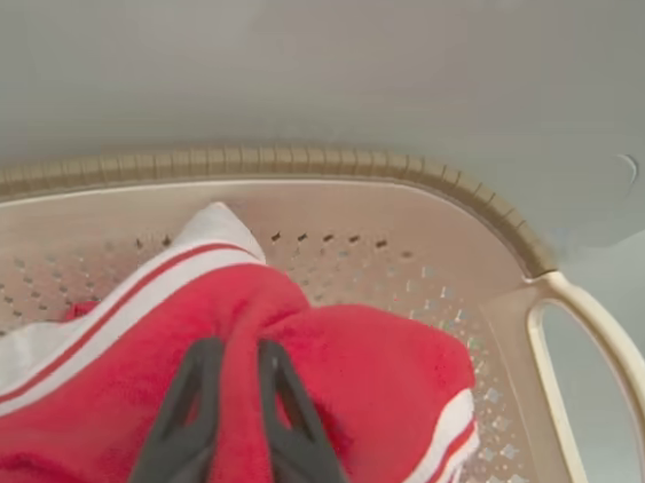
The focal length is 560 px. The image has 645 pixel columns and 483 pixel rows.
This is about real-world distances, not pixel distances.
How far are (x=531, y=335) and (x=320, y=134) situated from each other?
0.111 m

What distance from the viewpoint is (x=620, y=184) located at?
1.046ft

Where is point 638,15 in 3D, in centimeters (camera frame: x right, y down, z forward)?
(9.9, -7.1, 19.1)

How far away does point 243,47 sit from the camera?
0.603 feet

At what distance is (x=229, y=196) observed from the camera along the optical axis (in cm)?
22.1

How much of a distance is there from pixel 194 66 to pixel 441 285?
132mm

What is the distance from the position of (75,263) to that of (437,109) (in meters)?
0.161

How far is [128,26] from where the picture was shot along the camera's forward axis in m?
0.167

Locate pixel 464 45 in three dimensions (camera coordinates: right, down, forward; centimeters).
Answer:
(4.6, -6.4, 19.6)

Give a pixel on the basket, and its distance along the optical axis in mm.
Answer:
(132,168), 194 mm

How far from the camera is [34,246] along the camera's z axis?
0.697ft

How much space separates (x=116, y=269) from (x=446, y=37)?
0.160m

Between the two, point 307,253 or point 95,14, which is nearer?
point 95,14

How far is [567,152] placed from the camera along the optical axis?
278mm

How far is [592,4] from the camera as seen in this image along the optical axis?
0.605ft

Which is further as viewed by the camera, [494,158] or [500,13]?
[494,158]

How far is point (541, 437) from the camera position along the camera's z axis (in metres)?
0.210

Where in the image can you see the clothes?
(64, 434)
